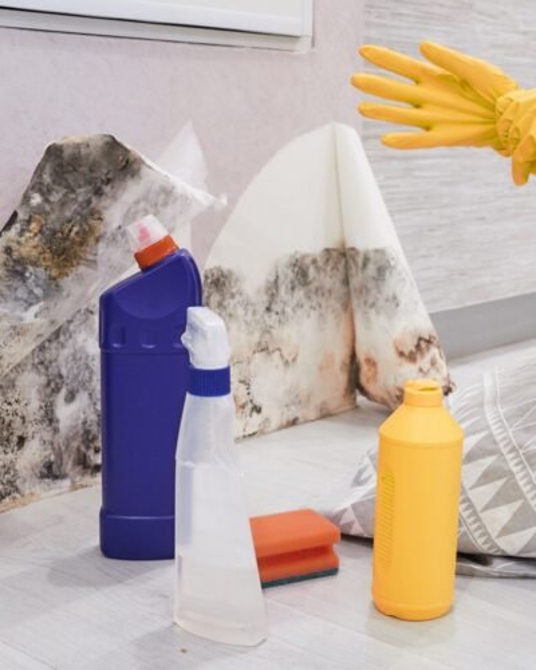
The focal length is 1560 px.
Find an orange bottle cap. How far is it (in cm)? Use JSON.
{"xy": [150, 241], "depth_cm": 131.2}
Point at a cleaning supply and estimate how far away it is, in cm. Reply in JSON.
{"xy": [142, 394], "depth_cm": 131.0}
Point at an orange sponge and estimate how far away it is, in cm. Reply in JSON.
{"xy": [294, 547], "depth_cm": 127.6}
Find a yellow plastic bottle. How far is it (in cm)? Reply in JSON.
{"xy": [418, 505], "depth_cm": 119.5}
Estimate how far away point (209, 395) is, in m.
1.187
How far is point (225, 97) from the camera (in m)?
1.587
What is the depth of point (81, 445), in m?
1.490
